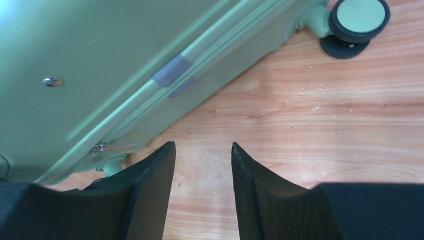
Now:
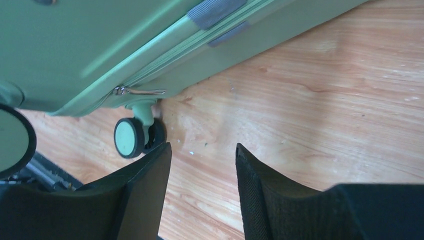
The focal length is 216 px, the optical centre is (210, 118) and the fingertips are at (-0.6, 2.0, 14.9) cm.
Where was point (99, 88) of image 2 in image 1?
[83, 147]
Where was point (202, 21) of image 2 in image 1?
[163, 81]
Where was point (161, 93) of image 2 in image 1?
[132, 146]
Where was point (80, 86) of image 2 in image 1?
[65, 148]
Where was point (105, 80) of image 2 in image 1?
[88, 139]
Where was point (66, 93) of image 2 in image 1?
[53, 156]
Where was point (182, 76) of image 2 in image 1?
[149, 128]
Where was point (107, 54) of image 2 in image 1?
[90, 117]
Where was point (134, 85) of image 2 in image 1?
[110, 141]
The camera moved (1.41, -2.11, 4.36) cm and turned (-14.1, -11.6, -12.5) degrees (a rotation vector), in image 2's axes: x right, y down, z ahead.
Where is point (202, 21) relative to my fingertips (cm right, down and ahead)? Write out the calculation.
In image 1: (163, 81)
Lens distortion: small
Corrected for the turn = (163, 81) rotated by (14.1, 11.6, 12.5) degrees = (221, 19)
Disparity in x = 221 - 202 = 19 px
Pixels from centre = 221 - 210 = 11 px
Depth = (focal length · move right - pixels from centre · move ahead) / disparity = (216 · 1.41 - 11 · 4.36) / 19 = (304.56 - 47.96) / 19 = 256.6 / 19 = 13.5 cm
Right of the camera = (x - centre x) · depth / focal length = (202 - 210) · 13.5 / 216 = -0.5 cm
Down from the camera = (y - centre y) · depth / focal length = (21 - 118) · 13.5 / 216 = -6.1 cm
From the fingertips = (right, down, depth) - fingertips = (-0.5, -6.1, 13.5) - (-0.6, 2.0, 14.9) = (0.1, -8.1, -1.4) cm
Between the fingers? no
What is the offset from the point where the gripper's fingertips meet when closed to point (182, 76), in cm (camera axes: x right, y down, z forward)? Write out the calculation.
In image 1: (149, 128)
Lens distortion: small
Corrected for the turn = (149, 128) rotated by (14.1, 11.6, 12.5) degrees = (198, 66)
Disparity in x = 198 - 182 = 16 px
Pixels from centre = 198 - 210 = -12 px
Depth = (focal length · move right - pixels from centre · move ahead) / disparity = (216 · 1.41 - (-12) · 4.36) / 16 = (304.56 - (-52.32)) / 16 = 356.88 / 16 = 22.3 cm
Right of the camera = (x - centre x) · depth / focal length = (182 - 210) · 22.3 / 216 = -2.9 cm
Down from the camera = (y - centre y) · depth / focal length = (76 - 118) · 22.3 / 216 = -4.3 cm
From the fingertips = (right, down, depth) - fingertips = (-2.9, -4.3, 22.3) - (-0.6, 2.0, 14.9) = (-2.3, -6.3, 7.4) cm
Between the fingers? no
